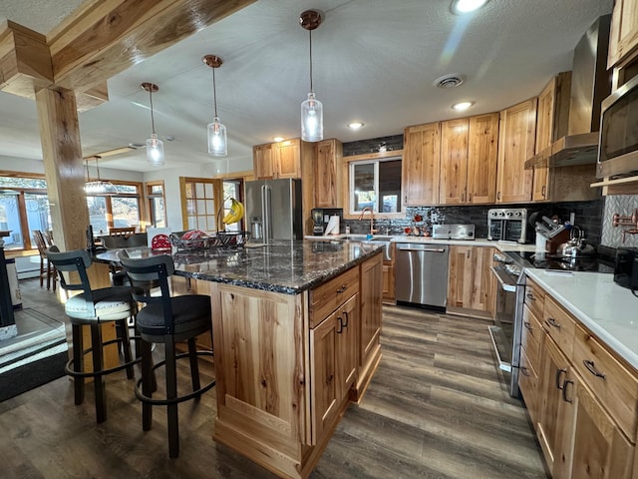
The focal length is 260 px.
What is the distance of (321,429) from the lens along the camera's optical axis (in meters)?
1.27

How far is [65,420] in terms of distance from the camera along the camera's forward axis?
1562 millimetres

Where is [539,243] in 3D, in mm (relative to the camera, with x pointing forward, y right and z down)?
(2201, 1839, 37)

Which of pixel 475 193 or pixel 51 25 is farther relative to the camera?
pixel 475 193

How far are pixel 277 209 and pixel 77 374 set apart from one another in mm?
2782

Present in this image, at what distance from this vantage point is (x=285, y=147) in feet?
12.7

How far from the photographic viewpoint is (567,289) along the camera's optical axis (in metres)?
1.16

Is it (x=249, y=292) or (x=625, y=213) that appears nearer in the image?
(x=249, y=292)

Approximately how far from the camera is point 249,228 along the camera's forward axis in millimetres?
4203

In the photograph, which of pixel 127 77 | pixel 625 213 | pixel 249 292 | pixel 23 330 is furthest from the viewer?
pixel 23 330

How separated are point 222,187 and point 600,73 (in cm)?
586

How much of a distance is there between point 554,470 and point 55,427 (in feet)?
8.26

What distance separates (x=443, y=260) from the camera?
3.04 metres

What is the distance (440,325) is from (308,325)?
220cm

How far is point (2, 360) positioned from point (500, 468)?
3604 millimetres

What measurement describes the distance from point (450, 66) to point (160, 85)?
234cm

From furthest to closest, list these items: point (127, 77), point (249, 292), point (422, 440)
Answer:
point (127, 77) → point (422, 440) → point (249, 292)

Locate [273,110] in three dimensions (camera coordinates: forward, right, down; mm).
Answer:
(2773, -476, -1354)

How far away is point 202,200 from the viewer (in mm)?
6020

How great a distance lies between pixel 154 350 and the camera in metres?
2.42

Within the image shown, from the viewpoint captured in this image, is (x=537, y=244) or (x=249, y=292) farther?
(x=537, y=244)

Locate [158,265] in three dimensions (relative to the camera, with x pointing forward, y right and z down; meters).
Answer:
(1.16, -0.71, 0.12)

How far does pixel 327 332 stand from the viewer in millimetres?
1264
